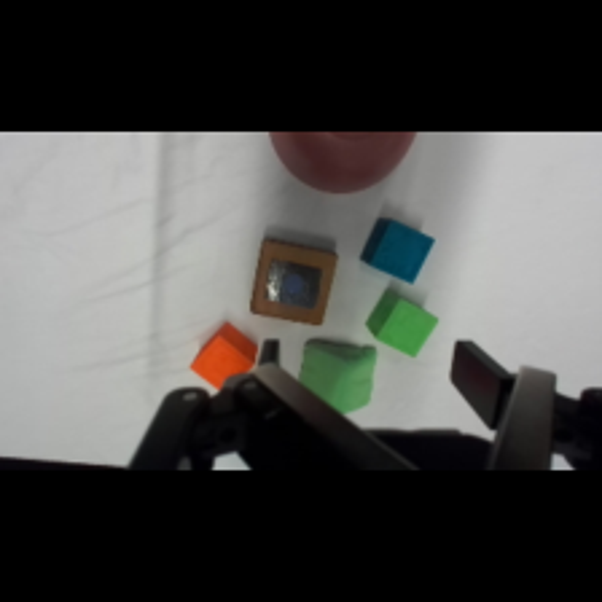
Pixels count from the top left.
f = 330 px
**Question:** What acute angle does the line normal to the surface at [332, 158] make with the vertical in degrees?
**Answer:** 11

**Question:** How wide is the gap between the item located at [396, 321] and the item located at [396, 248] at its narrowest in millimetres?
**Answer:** 18

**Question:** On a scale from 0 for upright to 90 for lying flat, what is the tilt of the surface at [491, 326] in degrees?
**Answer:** 90

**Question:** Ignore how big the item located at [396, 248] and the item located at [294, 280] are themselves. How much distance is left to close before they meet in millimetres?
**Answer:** 32

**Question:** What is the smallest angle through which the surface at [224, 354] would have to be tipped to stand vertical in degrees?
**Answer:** 89

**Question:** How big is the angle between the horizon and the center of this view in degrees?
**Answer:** 76

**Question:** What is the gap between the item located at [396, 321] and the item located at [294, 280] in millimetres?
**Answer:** 62

